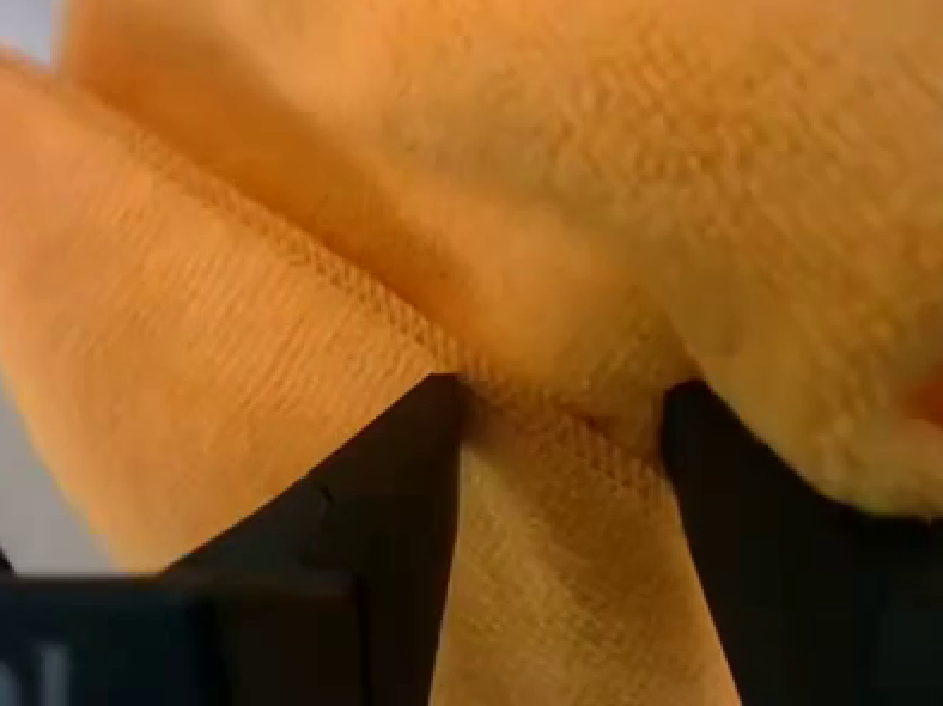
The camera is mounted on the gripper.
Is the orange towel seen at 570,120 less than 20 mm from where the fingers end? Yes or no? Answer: No.
